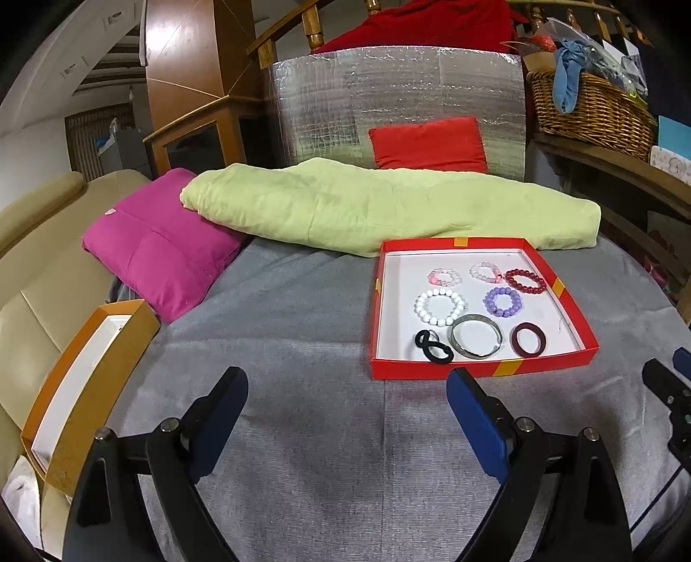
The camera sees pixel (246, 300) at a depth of 404 millimetres.
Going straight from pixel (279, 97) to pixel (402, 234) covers 834 millimetres.
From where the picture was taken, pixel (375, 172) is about 678 millimetres away.
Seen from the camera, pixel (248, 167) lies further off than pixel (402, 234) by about 85 millimetres.
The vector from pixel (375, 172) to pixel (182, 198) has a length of 499 millimetres.
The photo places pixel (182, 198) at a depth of 444 millimetres.
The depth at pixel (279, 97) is 791 millimetres.
